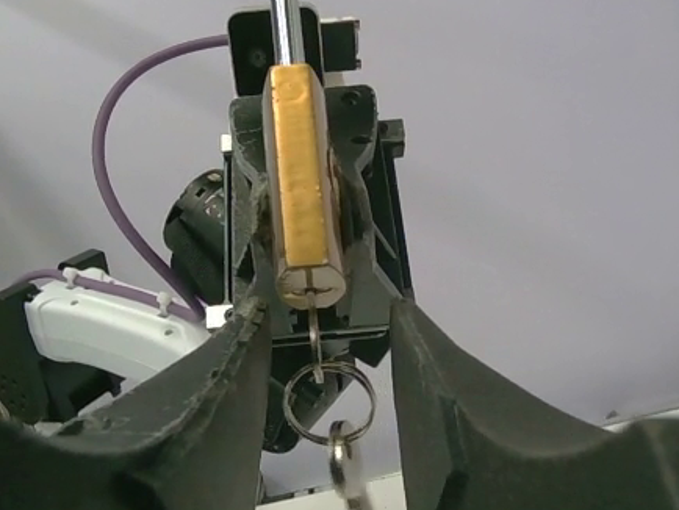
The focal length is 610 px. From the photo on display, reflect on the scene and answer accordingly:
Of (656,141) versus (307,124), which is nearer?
(307,124)

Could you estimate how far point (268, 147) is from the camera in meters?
0.13

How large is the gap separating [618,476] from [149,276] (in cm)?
83.6

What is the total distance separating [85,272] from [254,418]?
0.40 m

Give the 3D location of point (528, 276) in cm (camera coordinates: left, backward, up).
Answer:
(-26.0, -84.2, -2.9)

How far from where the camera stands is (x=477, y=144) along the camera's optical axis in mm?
781

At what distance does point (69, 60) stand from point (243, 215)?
0.62 metres

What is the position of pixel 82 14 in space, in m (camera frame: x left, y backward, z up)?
(0.311, -0.722, 0.290)

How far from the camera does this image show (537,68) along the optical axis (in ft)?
2.47

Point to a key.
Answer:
(312, 321)

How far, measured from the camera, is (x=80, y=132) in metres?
0.77

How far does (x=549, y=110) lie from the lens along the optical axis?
77.0 cm

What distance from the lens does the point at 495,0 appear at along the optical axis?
2.382ft

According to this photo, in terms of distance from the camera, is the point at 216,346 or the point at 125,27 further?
the point at 125,27

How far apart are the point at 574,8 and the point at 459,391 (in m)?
0.77

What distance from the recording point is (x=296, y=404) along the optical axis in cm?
33.8

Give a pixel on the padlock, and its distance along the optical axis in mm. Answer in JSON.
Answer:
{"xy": [298, 179], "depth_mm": 124}

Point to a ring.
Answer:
(332, 398)

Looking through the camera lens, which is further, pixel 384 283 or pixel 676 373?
pixel 676 373

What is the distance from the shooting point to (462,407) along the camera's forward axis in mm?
82
